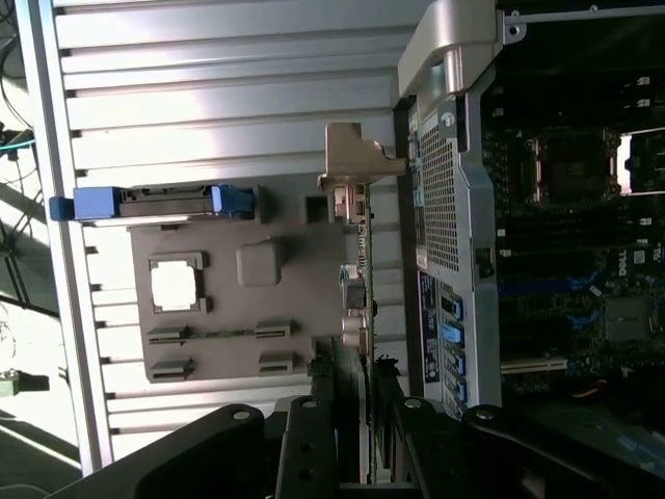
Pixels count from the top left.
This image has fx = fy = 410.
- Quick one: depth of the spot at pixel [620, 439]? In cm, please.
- Roughly 35.0 cm
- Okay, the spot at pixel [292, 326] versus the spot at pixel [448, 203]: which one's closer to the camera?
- The spot at pixel [448, 203]
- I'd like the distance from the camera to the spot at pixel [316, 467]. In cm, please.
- Roughly 7.9 cm
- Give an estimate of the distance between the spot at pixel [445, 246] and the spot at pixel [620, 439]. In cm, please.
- Roughly 23.3 cm
